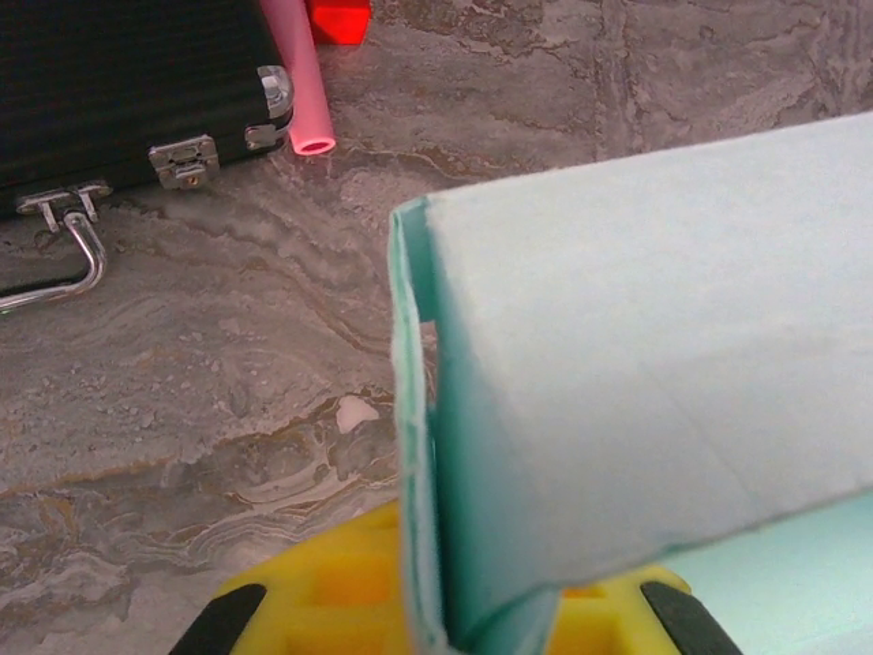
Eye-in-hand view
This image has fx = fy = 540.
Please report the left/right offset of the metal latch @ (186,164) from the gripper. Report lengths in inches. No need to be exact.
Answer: Left by 5 in
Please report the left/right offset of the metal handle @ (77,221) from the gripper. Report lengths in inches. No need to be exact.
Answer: Left by 6 in
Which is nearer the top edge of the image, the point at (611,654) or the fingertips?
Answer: The fingertips
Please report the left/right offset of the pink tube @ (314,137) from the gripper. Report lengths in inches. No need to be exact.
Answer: Left by 3 in
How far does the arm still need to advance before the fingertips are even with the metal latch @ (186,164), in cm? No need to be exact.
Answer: 17 cm
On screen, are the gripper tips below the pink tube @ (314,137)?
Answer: Yes
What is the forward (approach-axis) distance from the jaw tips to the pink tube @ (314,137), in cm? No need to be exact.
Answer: 22 cm
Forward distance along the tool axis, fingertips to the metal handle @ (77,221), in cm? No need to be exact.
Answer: 15 cm
